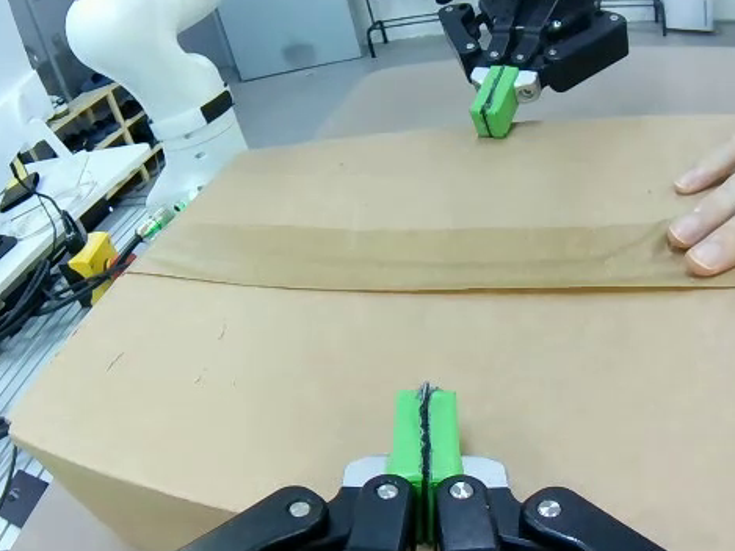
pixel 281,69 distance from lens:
415.5 cm.
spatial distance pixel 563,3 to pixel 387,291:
22.5 cm.
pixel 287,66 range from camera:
412.0 cm.
